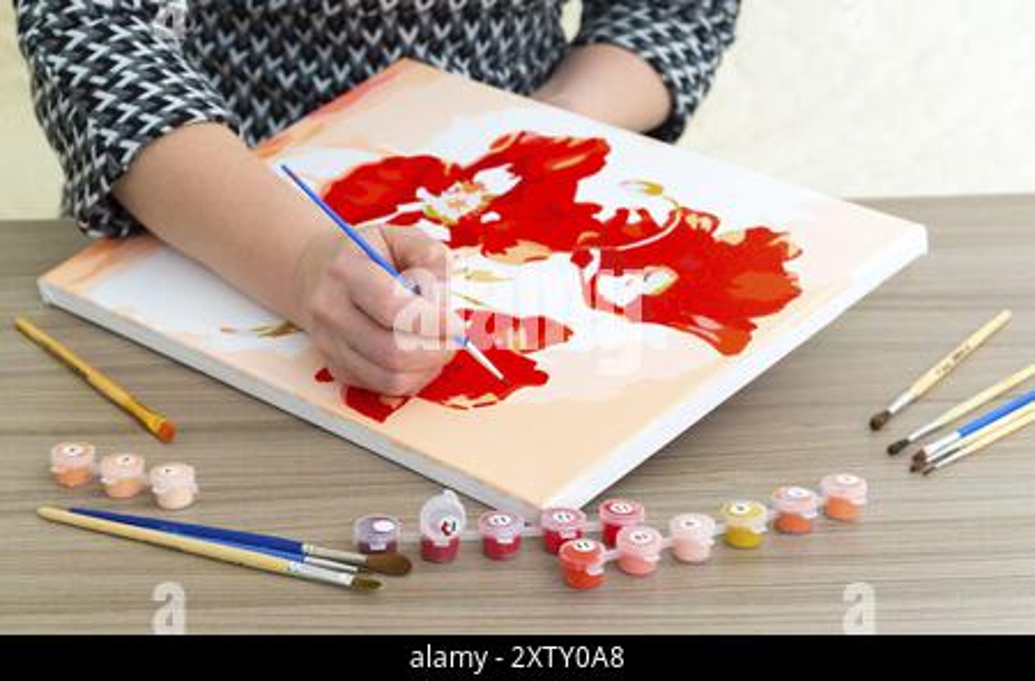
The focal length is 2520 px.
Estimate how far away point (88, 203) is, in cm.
170.7
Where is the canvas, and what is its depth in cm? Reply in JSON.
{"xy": [532, 284], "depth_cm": 161.2}
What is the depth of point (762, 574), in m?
1.405
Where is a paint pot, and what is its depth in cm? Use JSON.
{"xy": [442, 528], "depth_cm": 141.7}
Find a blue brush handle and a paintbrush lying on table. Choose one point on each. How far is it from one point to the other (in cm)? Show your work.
Blue brush handle: pixel (201, 532), depth ≈ 142.9 cm
Paintbrush lying on table: pixel (261, 541), depth ≈ 142.0 cm
Gap across the image ≈ 3.5 cm
Depth gap = 142.9 - 142.0 = 0.9 cm
Straight-line distance = sqrt(gap across the image^2 + depth gap^2) = sqrt(3.5^2 + 0.9^2) = 3.6 cm
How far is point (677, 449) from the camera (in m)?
1.522
